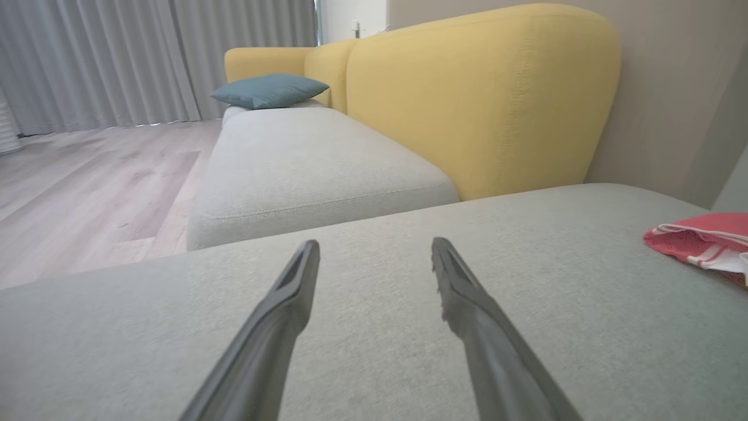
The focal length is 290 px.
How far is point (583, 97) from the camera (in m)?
0.558
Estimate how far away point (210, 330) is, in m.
0.222
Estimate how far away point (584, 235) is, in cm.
33.9
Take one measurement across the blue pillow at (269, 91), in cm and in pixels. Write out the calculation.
Physical size ≈ 65.2 cm
Opposite edges: (212, 95), (328, 87)
Size in the image = √((328 - 212)² + (95 - 87)²) = 116 px
